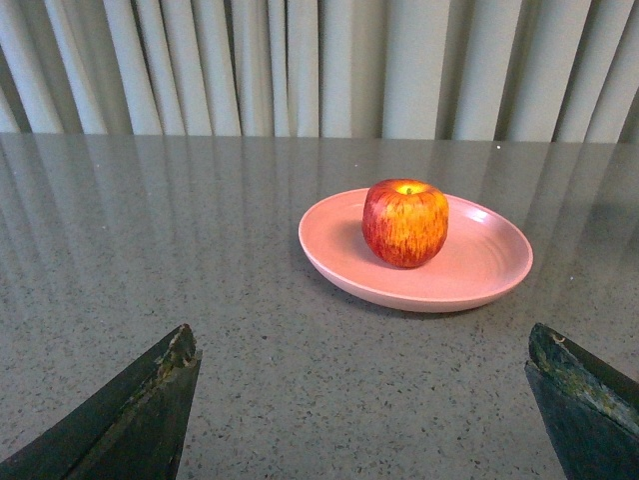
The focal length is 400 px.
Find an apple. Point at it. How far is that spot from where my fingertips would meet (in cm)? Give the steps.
Where the fingertips would meet: at (354, 329), depth ~ 10.2 cm
Apple: at (404, 223), depth ~ 29.9 cm
Ahead = object depth - fingertip depth = 29.9 - 10.2 = 19.7 cm
Right of the fingertips ~ 5.5 cm
Down from the fingertips ~ -3.8 cm
Total distance = sqrt(ahead**2 + right**2 + down**2) = sqrt(19.7**2 + 5.5**2 + (-3.8)**2) = 20.8 cm
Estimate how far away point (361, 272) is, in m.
0.33
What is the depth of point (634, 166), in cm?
60.5
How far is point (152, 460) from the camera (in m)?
0.08
